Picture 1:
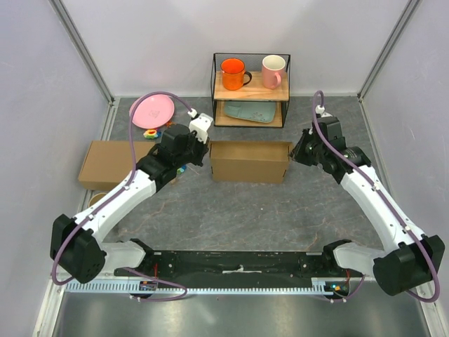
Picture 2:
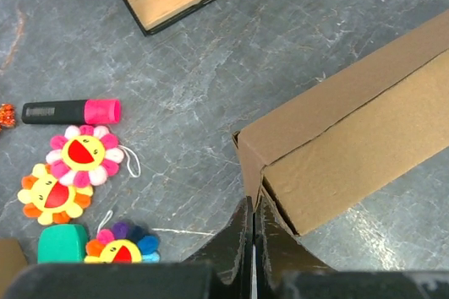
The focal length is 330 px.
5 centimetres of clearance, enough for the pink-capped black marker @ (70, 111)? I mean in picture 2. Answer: Yes.
